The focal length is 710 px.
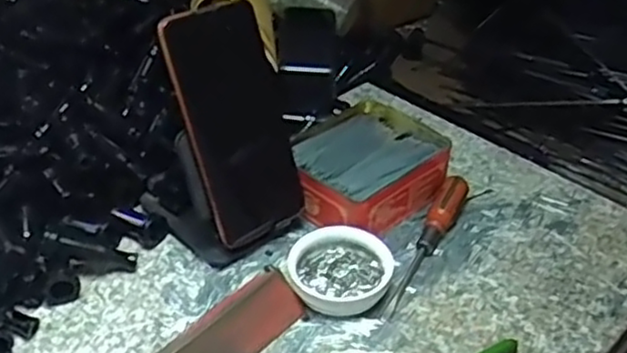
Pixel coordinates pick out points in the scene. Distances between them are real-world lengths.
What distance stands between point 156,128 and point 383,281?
0.236 meters

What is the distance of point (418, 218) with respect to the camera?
1.914 feet

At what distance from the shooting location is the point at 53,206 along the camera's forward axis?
0.548 m

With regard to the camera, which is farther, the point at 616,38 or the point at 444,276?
the point at 616,38

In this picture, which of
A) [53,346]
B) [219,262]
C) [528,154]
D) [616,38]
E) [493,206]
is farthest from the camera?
[616,38]

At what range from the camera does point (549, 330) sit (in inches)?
19.27

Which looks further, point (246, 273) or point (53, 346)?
point (246, 273)

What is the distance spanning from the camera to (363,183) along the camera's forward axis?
55.9cm

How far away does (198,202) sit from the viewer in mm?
511

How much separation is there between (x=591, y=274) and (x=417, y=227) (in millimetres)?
138

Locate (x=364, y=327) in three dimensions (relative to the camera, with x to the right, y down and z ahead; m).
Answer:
(0.035, 0.105, 0.487)

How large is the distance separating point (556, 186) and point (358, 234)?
211 mm

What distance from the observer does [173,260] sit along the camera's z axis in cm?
54.0

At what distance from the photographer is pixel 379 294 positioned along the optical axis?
0.489 metres

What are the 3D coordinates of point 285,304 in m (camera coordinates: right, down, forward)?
(-0.020, 0.089, 0.493)

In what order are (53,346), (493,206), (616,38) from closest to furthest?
(53,346)
(493,206)
(616,38)

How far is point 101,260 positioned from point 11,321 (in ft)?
0.241

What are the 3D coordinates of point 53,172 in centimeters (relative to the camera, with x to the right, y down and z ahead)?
(-20.1, -0.3, 55.3)

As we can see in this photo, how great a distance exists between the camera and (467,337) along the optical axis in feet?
1.592

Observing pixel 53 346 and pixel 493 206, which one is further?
pixel 493 206

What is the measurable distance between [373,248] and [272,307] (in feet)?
0.289

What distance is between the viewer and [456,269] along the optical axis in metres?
0.535

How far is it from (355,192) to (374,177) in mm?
24
